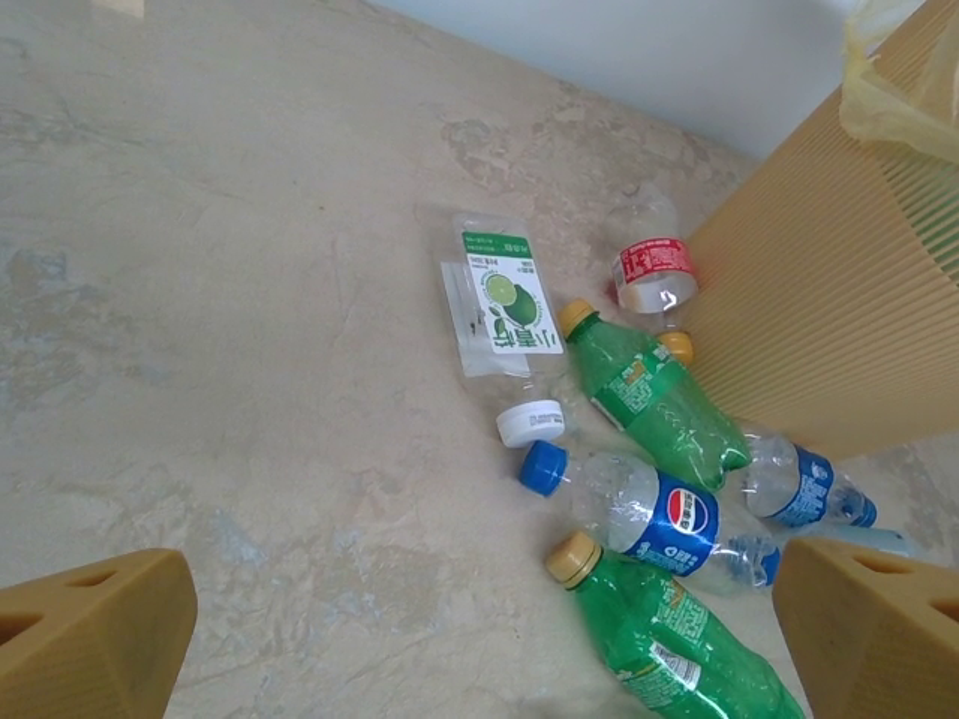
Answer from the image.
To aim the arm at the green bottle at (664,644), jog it 104 mm to the right and 213 mm down.
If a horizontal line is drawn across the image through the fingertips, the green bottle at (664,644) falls below it.
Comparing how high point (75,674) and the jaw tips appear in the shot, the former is lower.
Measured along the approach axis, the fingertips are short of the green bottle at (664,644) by 150 mm.
